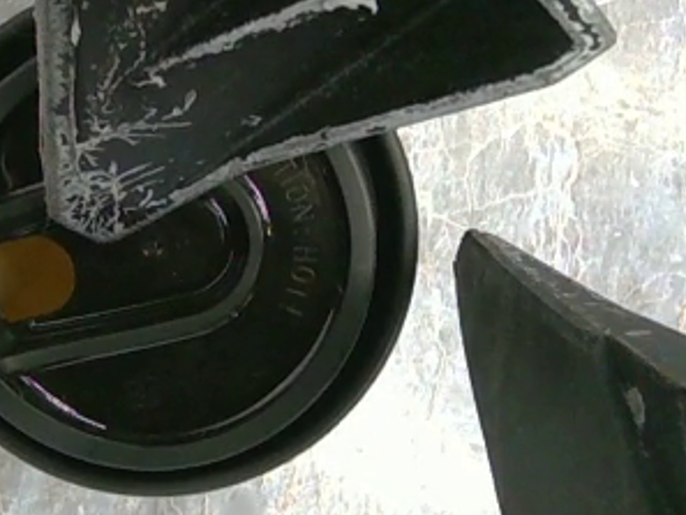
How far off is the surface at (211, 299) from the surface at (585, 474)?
6.3 cm
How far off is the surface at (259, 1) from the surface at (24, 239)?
6.4 cm
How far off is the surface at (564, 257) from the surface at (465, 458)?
6.9 cm
